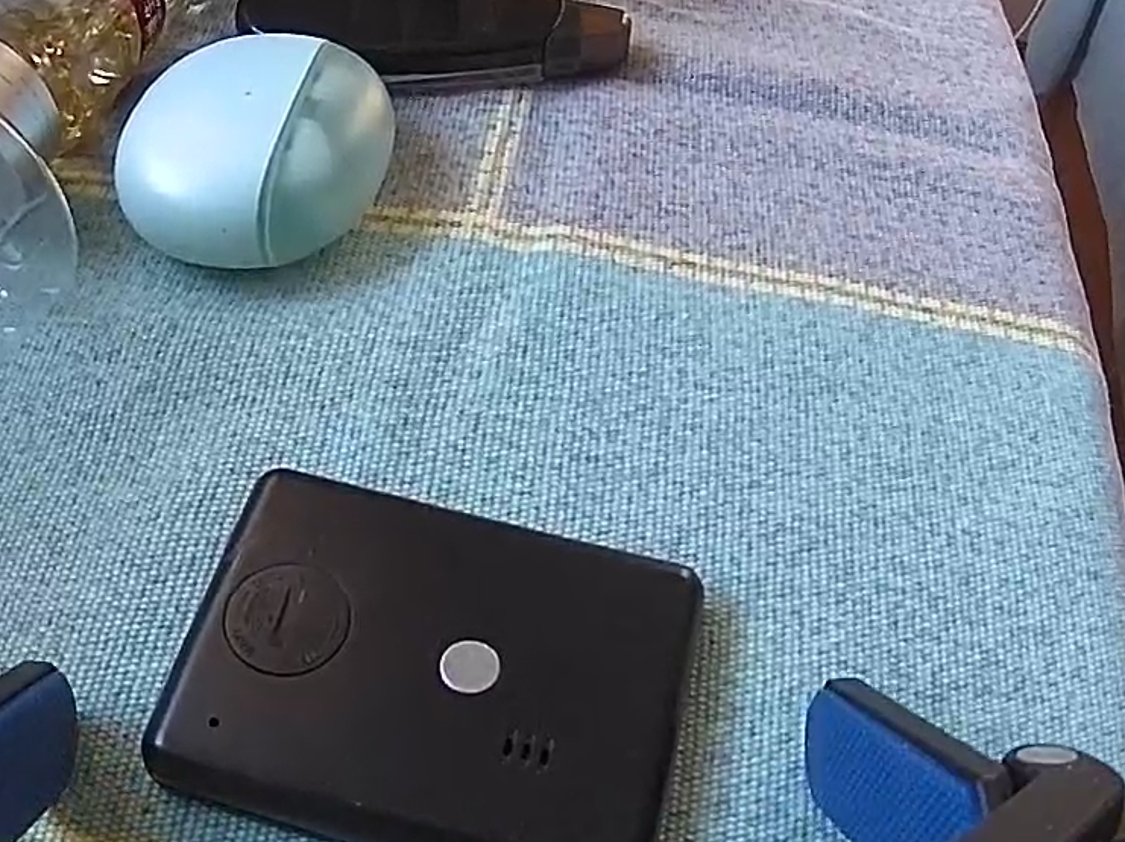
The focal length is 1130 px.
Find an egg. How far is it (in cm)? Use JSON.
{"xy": [257, 146], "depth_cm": 19.2}
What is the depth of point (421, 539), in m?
0.161
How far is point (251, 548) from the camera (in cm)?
15.9
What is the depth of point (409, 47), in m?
0.230
